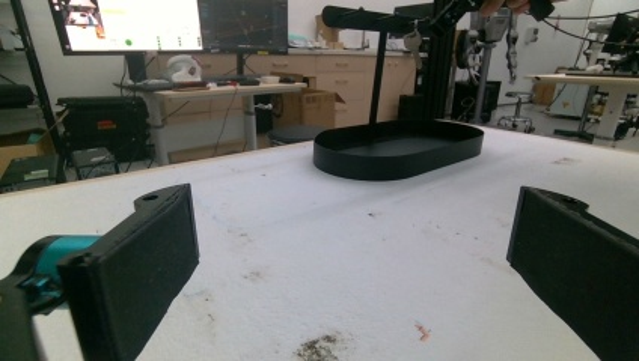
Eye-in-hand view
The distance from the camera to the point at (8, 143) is 186 centimeters.
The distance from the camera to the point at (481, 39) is 318 centimeters.
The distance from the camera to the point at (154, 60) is 177 centimeters.
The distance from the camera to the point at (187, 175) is 39 centimeters.
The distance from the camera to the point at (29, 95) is 214 centimeters.
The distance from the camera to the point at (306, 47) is 262 centimeters.
